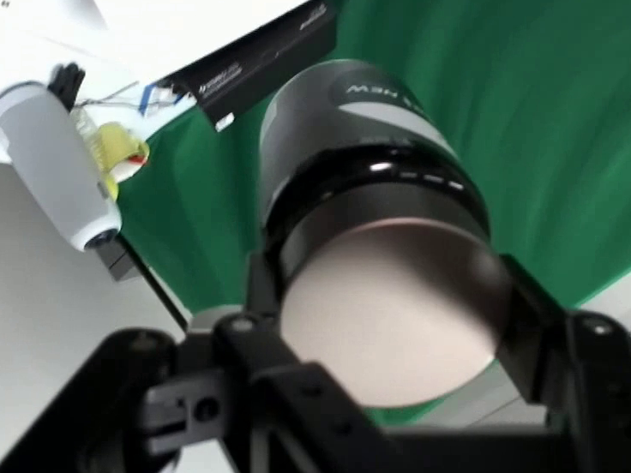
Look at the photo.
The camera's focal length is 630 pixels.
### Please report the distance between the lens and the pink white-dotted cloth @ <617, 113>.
There isn't a pink white-dotted cloth in this view.

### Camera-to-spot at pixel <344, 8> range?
45.2 inches

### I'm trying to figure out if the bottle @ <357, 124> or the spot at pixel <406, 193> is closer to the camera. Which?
the spot at pixel <406, 193>

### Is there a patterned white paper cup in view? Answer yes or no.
no

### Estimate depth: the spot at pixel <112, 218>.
36.8 inches

